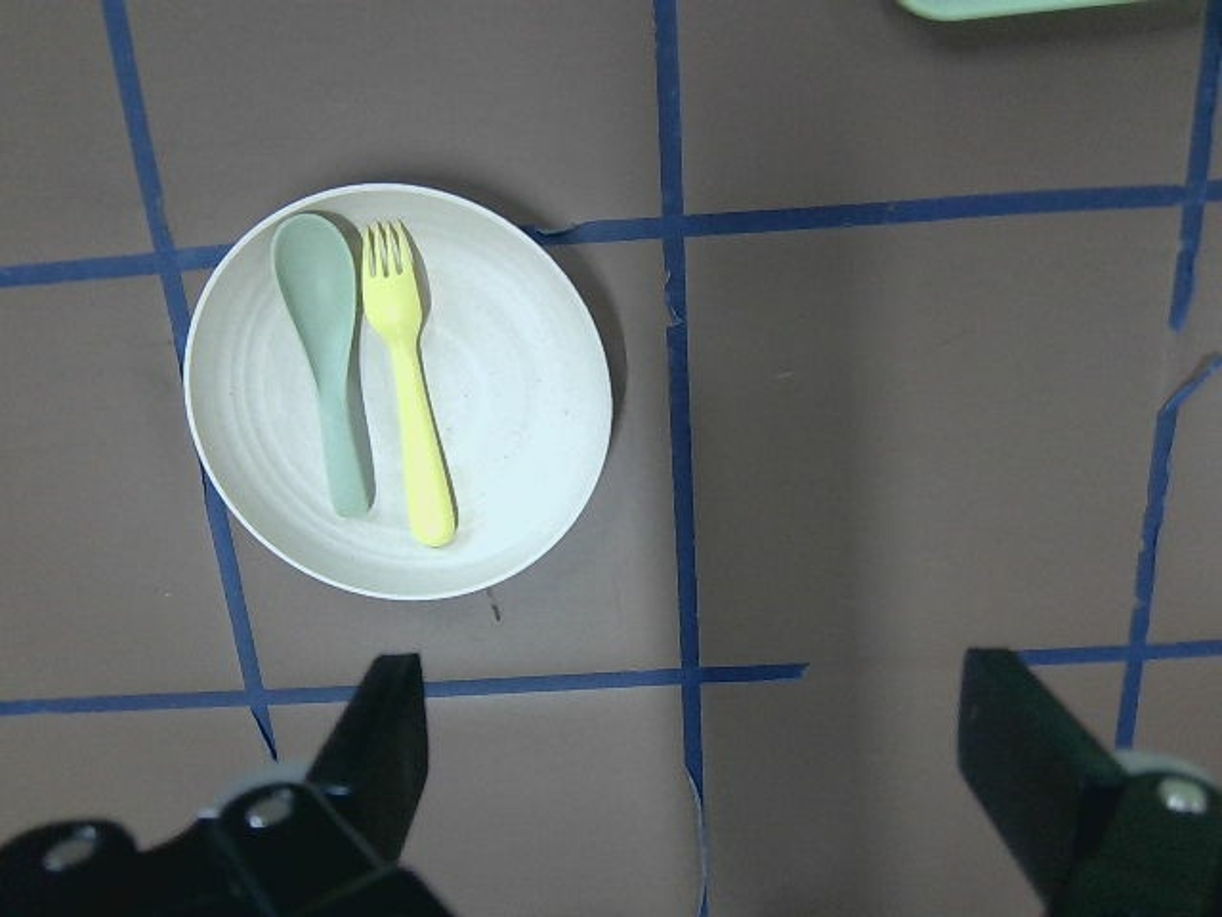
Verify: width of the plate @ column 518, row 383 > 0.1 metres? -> yes
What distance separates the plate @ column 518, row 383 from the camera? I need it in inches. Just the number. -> 17.1
